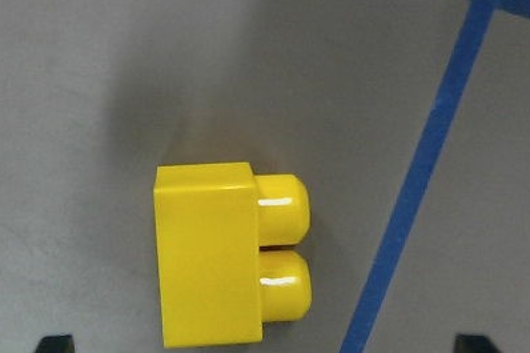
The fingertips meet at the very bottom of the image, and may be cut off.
the yellow block seen at (219,212) lateral side vs the fingertips	Left
the yellow block seen at (219,212) ahead of fingertips along the gripper's pointing direction	62 mm
Hand cam up/down from the tool axis for the yellow block seen at (219,212)	Up
